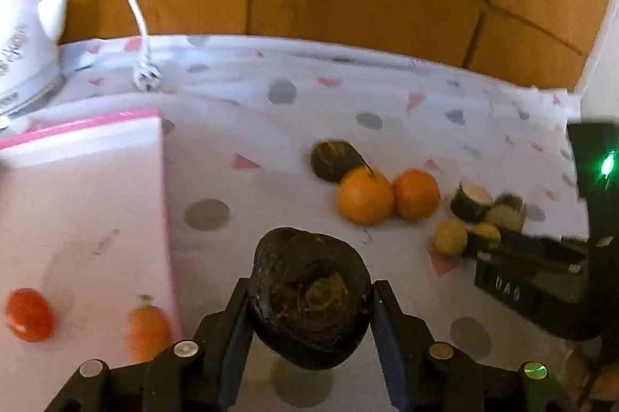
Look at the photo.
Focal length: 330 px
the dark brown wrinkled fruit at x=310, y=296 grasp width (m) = 0.042
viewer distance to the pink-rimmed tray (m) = 0.183
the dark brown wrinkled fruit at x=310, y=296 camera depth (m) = 0.100
